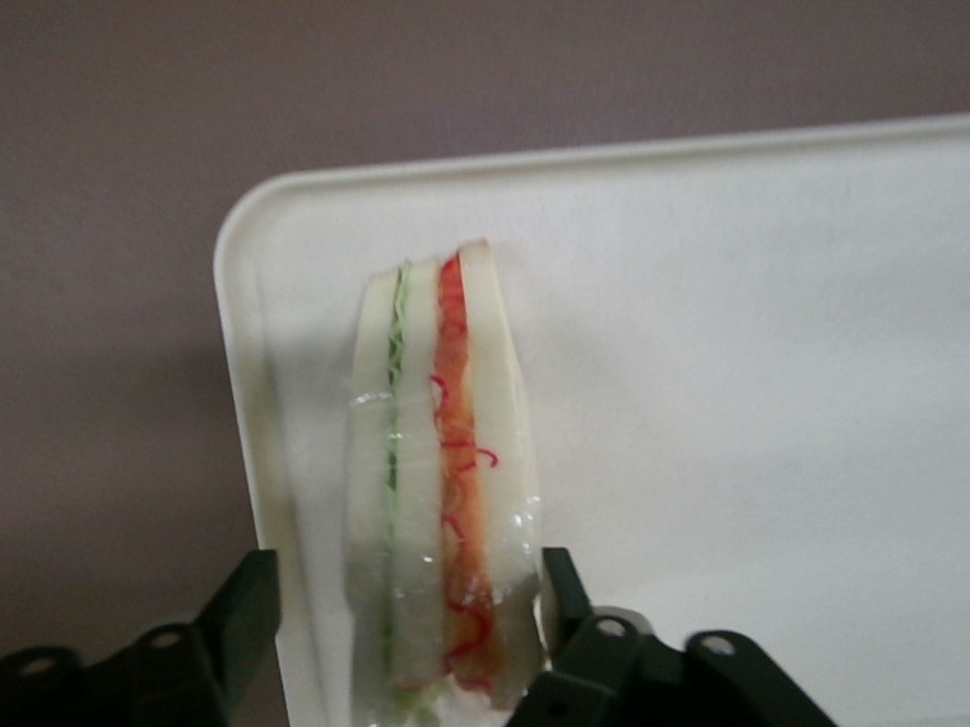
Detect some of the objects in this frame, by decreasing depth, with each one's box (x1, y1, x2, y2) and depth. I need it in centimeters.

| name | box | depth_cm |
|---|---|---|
| white tray | [215, 117, 970, 727] | 22.7 |
| wrapped sandwich | [346, 241, 544, 727] | 15.2 |

